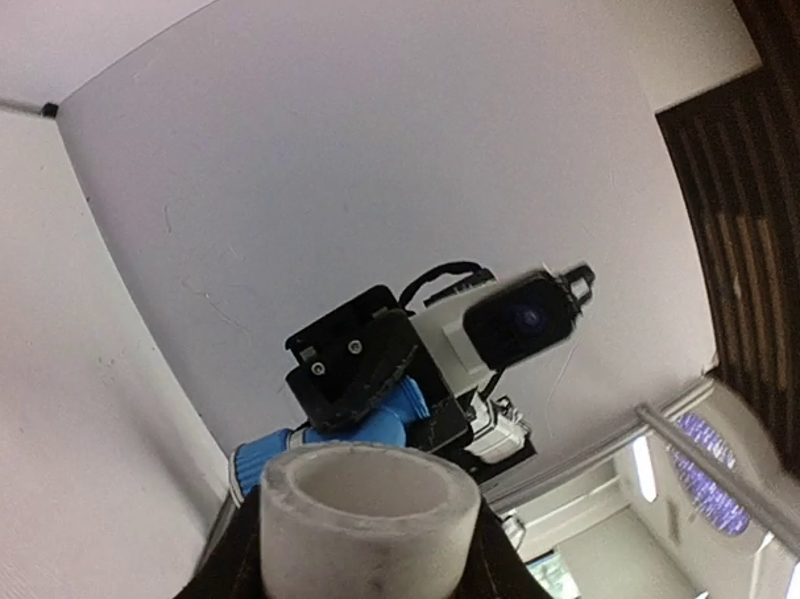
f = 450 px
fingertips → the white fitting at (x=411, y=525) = 1.6 inches.
